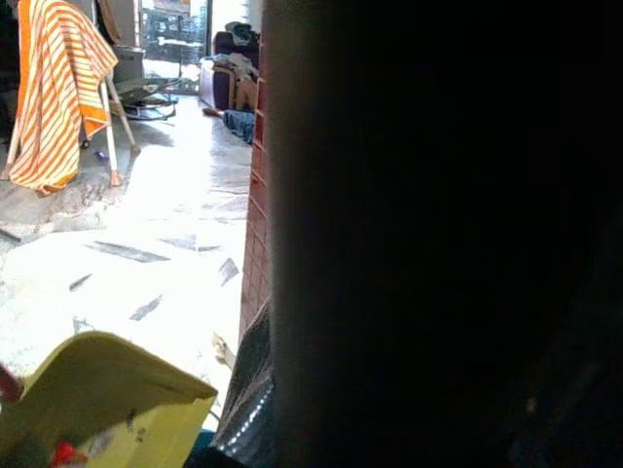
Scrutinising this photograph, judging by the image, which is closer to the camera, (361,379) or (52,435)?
(361,379)

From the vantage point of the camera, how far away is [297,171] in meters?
0.059

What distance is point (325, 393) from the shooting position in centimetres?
6.3

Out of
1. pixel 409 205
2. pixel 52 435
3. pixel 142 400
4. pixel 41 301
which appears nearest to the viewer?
pixel 409 205

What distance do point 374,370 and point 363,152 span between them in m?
0.033

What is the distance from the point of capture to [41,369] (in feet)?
1.654

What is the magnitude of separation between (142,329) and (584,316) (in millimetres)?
1302

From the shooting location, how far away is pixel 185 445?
0.621m

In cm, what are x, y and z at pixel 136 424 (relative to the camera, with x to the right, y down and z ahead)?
(-28.0, 31.4, 62.8)

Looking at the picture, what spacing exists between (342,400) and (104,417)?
689 mm

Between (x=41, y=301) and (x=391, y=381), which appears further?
(x=41, y=301)

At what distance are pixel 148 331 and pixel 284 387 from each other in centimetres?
126.0

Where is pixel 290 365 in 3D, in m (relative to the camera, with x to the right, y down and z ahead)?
(-0.004, 0.023, 0.066)

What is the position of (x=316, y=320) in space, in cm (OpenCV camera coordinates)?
(0.1, 1.4, 6.2)

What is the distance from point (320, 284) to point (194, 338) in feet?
4.031

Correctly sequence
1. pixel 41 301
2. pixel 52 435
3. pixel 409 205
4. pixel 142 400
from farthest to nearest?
1. pixel 41 301
2. pixel 142 400
3. pixel 52 435
4. pixel 409 205

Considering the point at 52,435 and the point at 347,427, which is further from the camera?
the point at 52,435

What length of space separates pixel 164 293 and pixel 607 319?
1419 millimetres

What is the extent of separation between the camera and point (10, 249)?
144.0 cm

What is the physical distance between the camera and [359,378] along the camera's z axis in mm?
61

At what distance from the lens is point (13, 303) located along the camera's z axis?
120.8cm

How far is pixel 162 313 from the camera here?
126.7 centimetres

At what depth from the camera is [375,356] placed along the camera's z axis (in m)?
0.060
